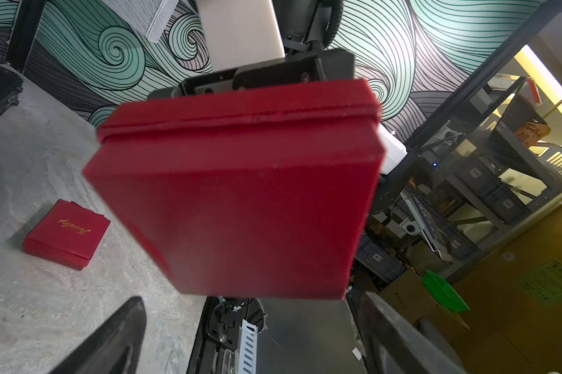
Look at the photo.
- Determine how far the end effector tips are from the biggest red box at [236, 178]. Give it in mm. Roughly is fine.
- Roughly 55 millimeters.
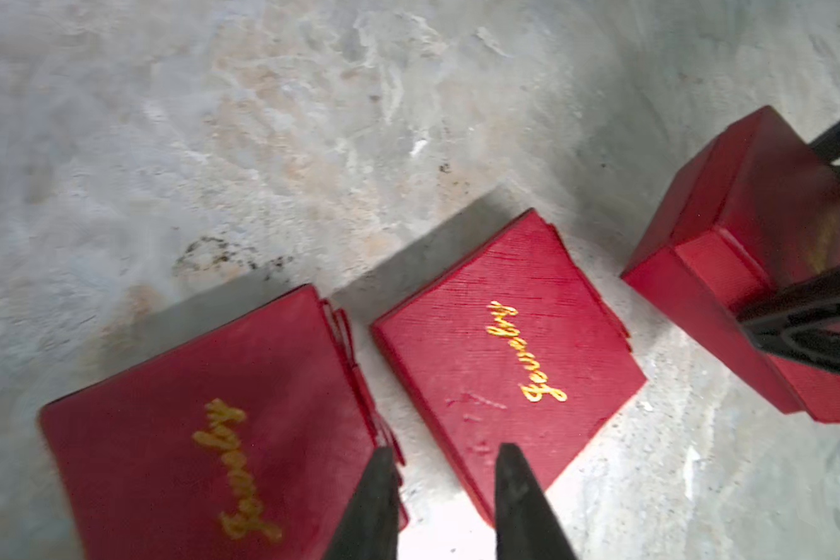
- Determine how far the end effector tips are from the red jewelry box at [505, 345]. Give it in mm. Roughly is fine.
- Roughly 76 millimeters.
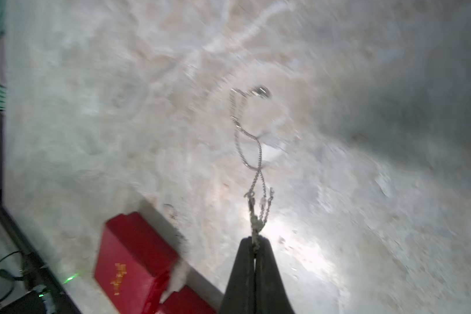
- Determine how far the end effector tips are from the red jewelry box at [136, 260]. Give it in mm. Roughly is fine.
- Roughly 162 millimeters.
